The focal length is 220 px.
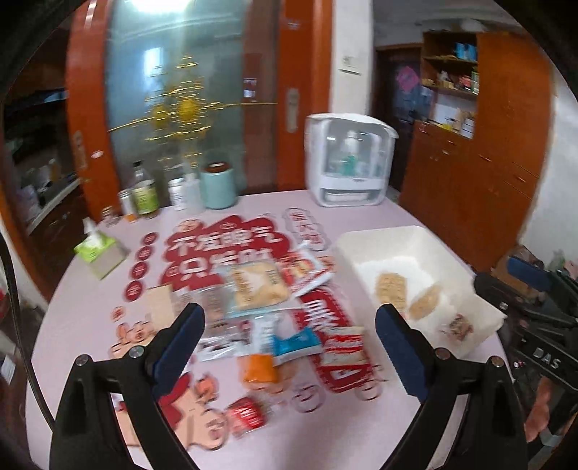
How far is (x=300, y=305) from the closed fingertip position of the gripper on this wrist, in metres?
0.264

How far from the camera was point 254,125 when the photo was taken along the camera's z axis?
0.683 meters

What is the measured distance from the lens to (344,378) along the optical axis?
283 mm

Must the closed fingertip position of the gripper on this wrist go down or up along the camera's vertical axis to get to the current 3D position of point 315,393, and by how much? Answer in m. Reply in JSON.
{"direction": "down", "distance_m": 0.177}

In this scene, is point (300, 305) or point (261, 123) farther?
point (261, 123)

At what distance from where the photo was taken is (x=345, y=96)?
65.1 centimetres

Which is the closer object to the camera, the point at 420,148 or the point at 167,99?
the point at 167,99

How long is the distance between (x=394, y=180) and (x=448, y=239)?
148.2 cm

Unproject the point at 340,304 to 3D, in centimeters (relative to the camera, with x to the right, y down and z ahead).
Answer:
(10.0, 11.2, 40.2)

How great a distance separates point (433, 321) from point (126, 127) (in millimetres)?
1017

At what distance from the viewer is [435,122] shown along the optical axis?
160.3cm

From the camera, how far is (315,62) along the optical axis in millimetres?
551

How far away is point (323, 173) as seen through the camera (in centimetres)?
63.5

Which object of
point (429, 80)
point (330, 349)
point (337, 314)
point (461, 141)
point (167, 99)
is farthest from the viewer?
point (429, 80)

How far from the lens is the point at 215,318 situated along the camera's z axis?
12.66 inches

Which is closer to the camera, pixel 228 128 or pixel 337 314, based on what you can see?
pixel 337 314

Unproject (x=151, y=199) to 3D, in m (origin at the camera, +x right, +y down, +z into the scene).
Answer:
(-0.440, -0.148, 0.615)

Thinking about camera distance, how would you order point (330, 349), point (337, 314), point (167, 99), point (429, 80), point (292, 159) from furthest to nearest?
point (429, 80) > point (292, 159) > point (167, 99) > point (337, 314) > point (330, 349)

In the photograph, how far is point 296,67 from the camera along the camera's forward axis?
0.564 meters

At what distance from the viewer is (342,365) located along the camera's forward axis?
0.293m

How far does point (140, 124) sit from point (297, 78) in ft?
1.802

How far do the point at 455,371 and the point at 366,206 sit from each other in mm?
742

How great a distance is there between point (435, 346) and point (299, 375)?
253 millimetres

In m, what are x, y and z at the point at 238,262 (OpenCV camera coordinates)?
(-0.110, 0.039, 0.490)

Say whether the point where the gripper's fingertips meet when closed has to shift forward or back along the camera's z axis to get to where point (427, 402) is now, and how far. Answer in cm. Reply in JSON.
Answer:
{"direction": "back", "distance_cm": 8.5}

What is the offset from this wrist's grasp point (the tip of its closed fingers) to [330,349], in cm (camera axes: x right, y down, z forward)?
(6.7, 12.6, 18.1)

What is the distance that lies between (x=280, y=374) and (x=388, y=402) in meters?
0.172
